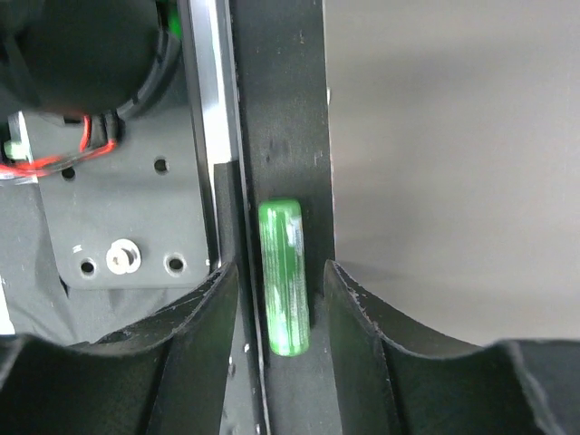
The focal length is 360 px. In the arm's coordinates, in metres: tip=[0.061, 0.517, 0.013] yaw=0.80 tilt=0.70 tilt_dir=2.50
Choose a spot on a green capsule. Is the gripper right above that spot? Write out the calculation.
Green capsule: pixel (278, 215)
Going straight down, the gripper lands at: (281, 267)
Offset right in the image ≈ -0.001 m
Offset up in the image ≈ 0.023 m
Image right, in the arm's axes = (cos(yaw), sin(yaw)) = (cos(0.80), sin(0.80)) = (0.697, 0.717)
Image up, in the arm's axes = (-sin(yaw), cos(yaw)) = (-0.717, 0.697)
Move = offset right × image right + offset up × image up = -0.001 × (0.697, 0.717) + 0.023 × (-0.717, 0.697) = (-0.017, 0.015) m
New position = tip + move = (0.061, 0.517) + (-0.017, 0.015) = (0.044, 0.532) m
Distance to move = √((-0.017)² + 0.015²) = 0.023 m
Lined up (within 0.02 m)? 0.023 ≥ 0.02, so no
